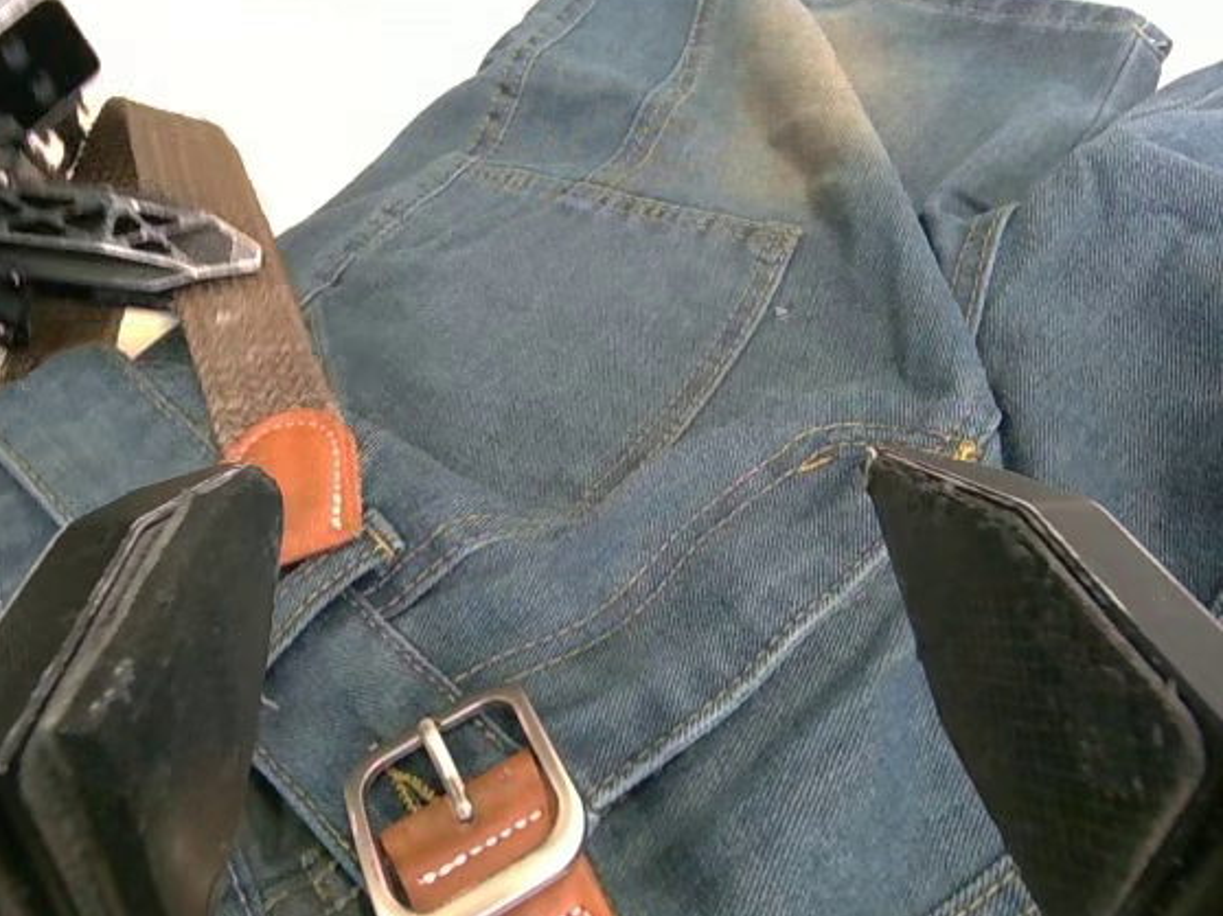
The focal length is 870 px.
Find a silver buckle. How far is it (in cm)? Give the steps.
Location: (485, 906)
Endpoints: (365, 871), (563, 767)
Size in the image = sqrt((563 - 365)^2 + (871 - 767)^2) = 224 px
Real size ≈ 4.5 cm
Distance = focal length * real size / size in the image = 870 * 4.5 / 224 = 17.5 cm
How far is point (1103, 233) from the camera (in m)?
0.270
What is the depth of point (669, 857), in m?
0.184
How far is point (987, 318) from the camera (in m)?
0.261
